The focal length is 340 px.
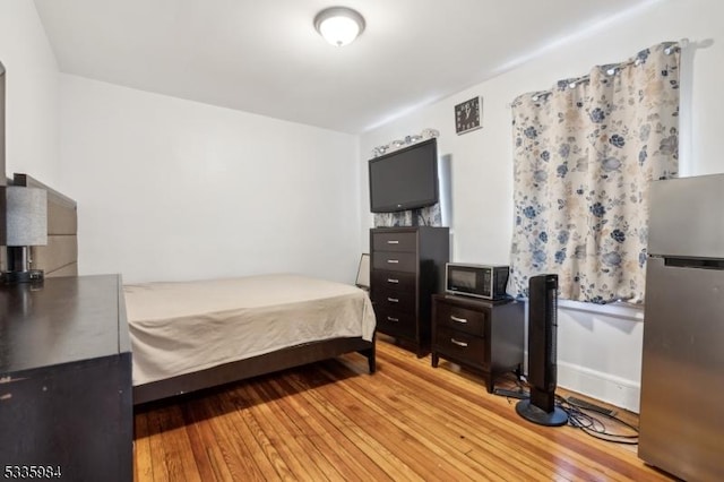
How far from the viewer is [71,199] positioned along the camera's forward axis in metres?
2.96

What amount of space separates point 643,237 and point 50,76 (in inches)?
172

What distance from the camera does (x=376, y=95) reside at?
348 cm

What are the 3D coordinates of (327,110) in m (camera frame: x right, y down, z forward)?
(-0.40, -1.50, 3.88)

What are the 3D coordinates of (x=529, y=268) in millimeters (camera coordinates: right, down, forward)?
(1323, 218, 2658)

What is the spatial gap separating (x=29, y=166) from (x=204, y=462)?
2.08m

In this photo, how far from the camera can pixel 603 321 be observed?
7.66 ft

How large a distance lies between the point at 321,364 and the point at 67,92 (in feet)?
10.9

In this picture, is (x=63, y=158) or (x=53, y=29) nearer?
(x=53, y=29)

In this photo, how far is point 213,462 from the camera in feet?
5.63

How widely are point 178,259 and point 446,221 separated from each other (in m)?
2.82

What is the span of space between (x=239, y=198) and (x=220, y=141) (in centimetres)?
65

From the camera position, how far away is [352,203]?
4.80 metres

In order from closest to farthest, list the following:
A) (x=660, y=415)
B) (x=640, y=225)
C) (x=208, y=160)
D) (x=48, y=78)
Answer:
(x=660, y=415) < (x=640, y=225) < (x=48, y=78) < (x=208, y=160)

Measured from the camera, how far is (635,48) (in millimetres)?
2164

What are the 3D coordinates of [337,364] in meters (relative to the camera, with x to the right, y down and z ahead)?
(-0.22, 1.11, 3.01)

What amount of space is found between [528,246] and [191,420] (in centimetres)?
266

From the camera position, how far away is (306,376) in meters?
2.78

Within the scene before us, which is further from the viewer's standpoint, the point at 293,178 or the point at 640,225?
the point at 293,178

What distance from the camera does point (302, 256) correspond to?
4.38 metres

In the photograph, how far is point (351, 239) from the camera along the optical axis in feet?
15.7

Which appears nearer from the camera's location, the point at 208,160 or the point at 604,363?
the point at 604,363

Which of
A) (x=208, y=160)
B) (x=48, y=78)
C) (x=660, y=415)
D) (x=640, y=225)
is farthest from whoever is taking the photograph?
(x=208, y=160)
